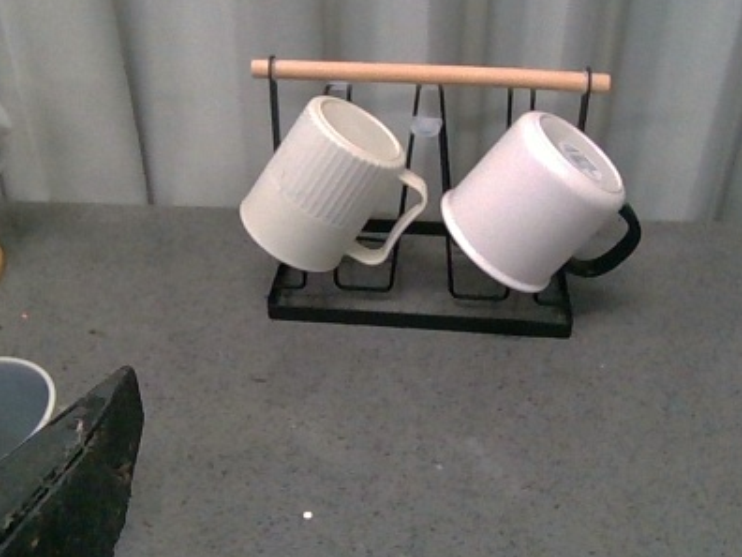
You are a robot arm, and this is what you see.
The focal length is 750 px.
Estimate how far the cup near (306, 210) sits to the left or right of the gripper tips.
The lateral shift required before the jaws line up with the cup near (306, 210) is 53 millimetres left.

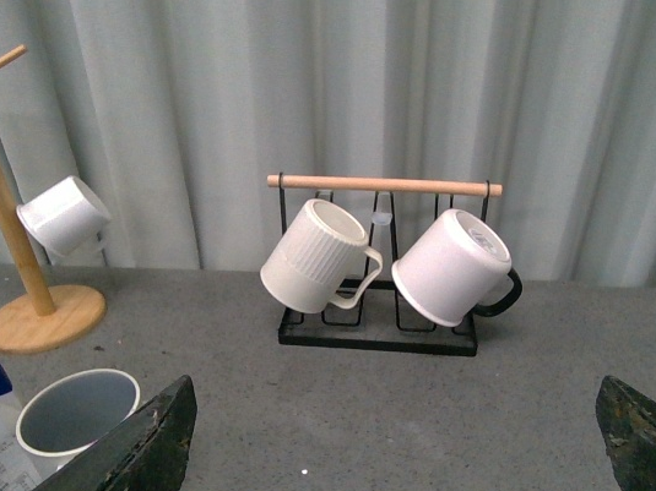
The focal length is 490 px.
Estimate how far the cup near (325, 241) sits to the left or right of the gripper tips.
The lateral shift required before the jaws line up with the cup near (325, 241) is 30 millimetres left.

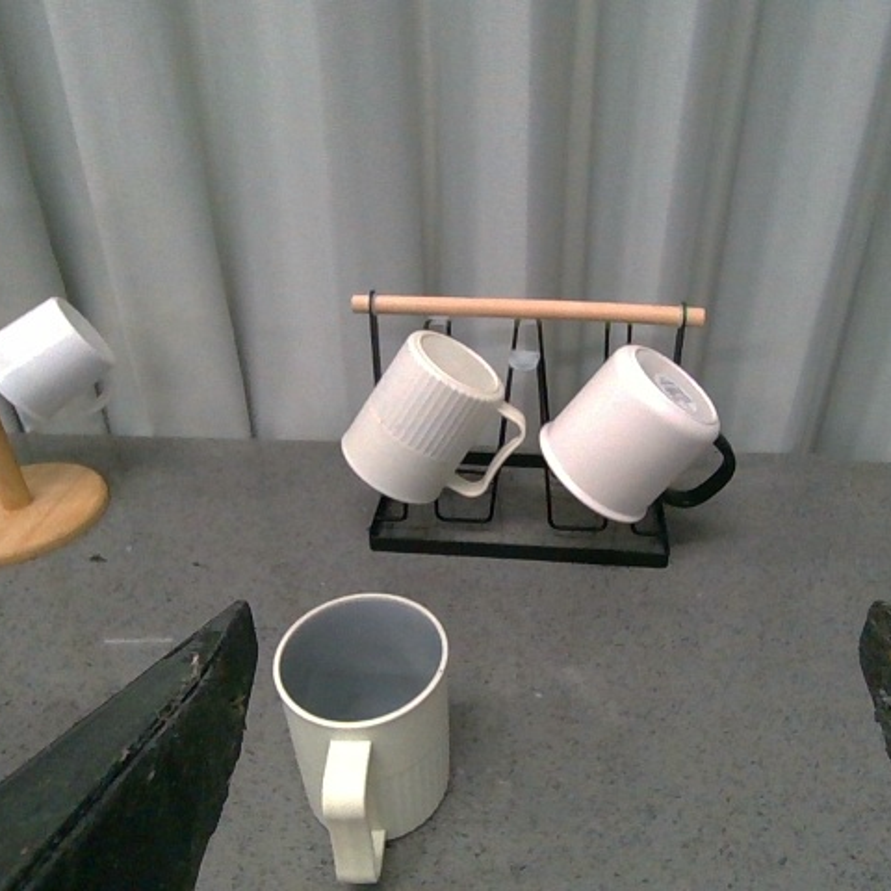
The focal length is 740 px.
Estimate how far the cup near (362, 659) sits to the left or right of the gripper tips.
The lateral shift required before the jaws line up with the cup near (362, 659) is 73 millimetres left.

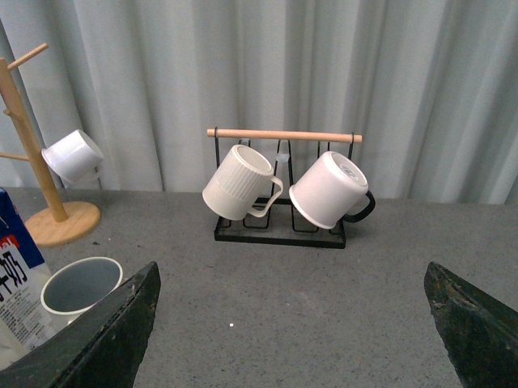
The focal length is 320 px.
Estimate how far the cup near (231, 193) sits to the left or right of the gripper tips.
The lateral shift required before the jaws line up with the cup near (231, 193) is 53 millimetres left.

